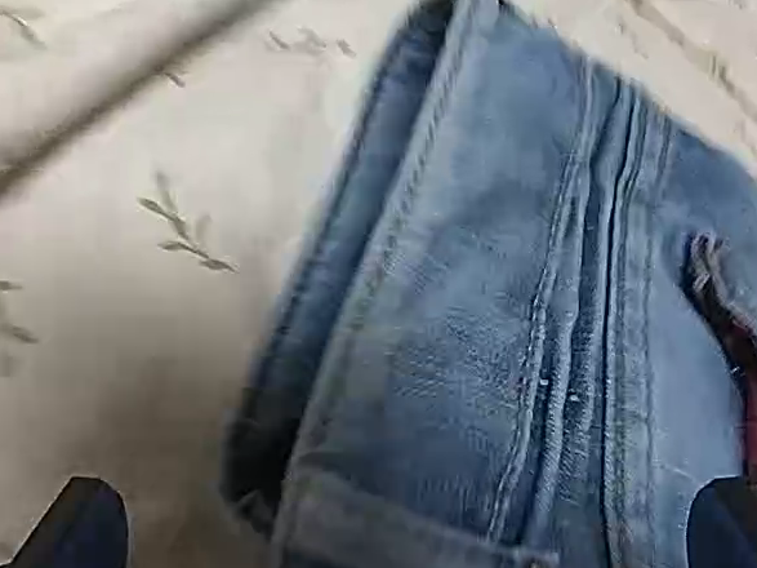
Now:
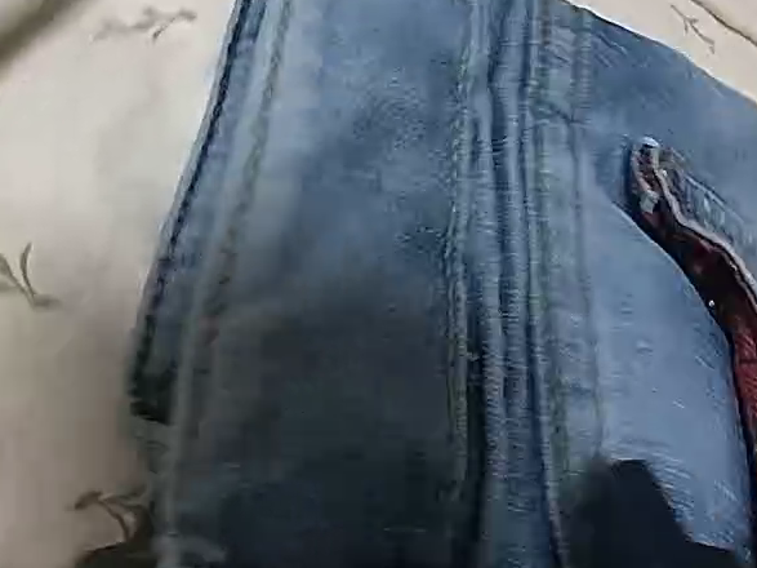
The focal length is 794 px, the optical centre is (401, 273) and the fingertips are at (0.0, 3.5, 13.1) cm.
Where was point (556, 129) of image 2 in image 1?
[639, 213]
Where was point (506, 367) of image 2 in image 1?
[571, 393]
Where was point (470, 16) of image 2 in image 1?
[584, 109]
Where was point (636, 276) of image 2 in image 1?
[682, 338]
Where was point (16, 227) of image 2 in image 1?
[193, 198]
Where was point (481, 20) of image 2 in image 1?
[592, 113]
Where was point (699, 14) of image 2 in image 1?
[746, 120]
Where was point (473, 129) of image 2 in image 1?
[572, 205]
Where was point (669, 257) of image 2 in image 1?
[708, 327]
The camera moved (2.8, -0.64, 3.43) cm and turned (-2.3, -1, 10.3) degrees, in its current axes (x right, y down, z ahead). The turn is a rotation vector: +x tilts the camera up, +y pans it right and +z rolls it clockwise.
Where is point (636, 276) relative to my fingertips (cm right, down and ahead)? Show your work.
In image 1: (682, 338)
Lens distortion: too large to triangulate
Depth ≈ 14.2 cm
Right of the camera = (x - centre x) · depth / focal length = (636 - 401) · 14.2 / 794 = 4.2 cm
Down from the camera = (y - centre y) · depth / focal length = (276 - 273) · 14.2 / 794 = 0.1 cm
Offset = (right, down, depth) - fingertips = (4.2, 0.1, 14.2) - (0.0, 3.5, 13.1) = (4.2, -3.4, 1.1) cm
Between the fingers? no
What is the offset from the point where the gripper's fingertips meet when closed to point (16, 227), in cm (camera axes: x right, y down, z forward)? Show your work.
In image 1: (193, 198)
Lens distortion: too large to triangulate
Depth ≈ 14.1 cm
Right of the camera ≈ -7.5 cm
Down from the camera ≈ -0.9 cm
Offset = (right, down, depth) - fingertips = (-7.5, -0.9, 14.1) - (0.0, 3.5, 13.1) = (-7.5, -4.4, 1.0) cm
Between the fingers? no
